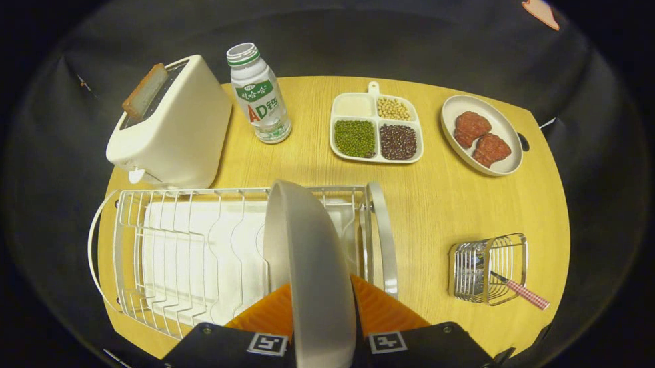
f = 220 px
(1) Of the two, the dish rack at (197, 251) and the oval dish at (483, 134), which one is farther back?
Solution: The oval dish, I'd say.
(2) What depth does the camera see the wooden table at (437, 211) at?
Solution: Looks like 31 cm.
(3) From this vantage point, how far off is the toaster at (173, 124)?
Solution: 21 cm from the camera.
